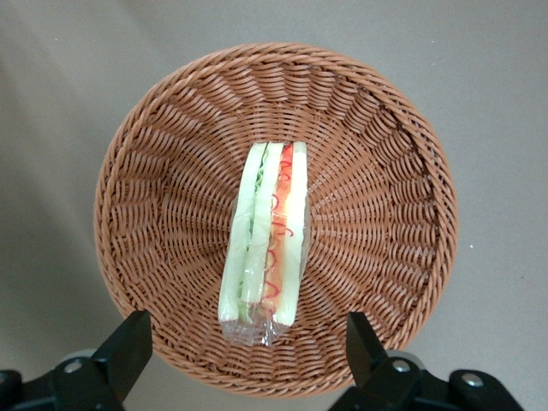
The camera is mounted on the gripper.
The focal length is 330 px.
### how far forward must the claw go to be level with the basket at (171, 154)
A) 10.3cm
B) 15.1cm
B

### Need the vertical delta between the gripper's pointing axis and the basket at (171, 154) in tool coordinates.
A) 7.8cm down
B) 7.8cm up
B

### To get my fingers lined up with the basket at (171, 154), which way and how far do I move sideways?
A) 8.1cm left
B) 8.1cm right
A

